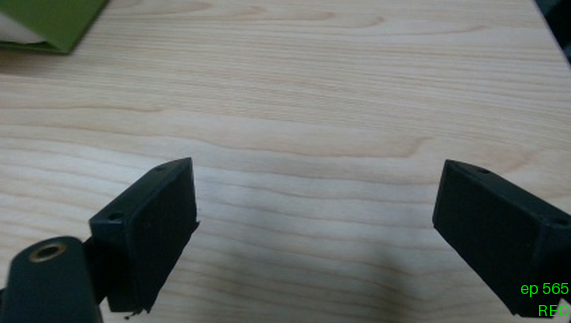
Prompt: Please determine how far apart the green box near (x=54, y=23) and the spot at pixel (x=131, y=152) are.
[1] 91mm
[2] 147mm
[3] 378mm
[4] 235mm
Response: 1

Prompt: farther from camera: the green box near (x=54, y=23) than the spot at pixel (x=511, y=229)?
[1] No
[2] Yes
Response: 2

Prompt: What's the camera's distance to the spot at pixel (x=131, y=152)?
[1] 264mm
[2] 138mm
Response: 2

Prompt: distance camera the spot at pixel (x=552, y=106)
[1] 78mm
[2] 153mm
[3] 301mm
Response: 2

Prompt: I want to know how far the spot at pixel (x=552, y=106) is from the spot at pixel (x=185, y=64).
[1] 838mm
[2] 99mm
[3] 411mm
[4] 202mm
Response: 4

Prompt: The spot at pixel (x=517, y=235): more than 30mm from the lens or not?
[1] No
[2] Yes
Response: 2

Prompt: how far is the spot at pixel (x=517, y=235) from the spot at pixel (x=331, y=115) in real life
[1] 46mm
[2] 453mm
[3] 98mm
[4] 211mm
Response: 3

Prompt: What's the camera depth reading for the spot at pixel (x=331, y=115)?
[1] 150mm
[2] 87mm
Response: 1

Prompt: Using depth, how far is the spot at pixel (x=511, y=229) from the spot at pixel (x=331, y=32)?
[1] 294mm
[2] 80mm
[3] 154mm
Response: 3

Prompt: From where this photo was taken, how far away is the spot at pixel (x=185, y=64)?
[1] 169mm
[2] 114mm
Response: 1

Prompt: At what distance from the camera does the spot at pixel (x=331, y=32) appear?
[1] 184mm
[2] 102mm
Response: 1

